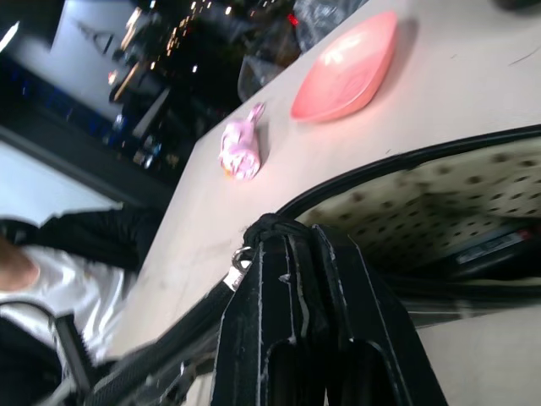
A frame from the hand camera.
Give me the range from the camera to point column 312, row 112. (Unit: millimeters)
approx. 417 mm
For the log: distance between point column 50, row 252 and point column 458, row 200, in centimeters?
approx. 103.2 cm
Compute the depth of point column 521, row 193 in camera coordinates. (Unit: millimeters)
approx. 135 mm
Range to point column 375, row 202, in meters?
approx. 0.118 m
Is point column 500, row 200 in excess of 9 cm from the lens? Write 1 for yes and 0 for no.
1
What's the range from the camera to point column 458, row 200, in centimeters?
approx. 13.7 cm
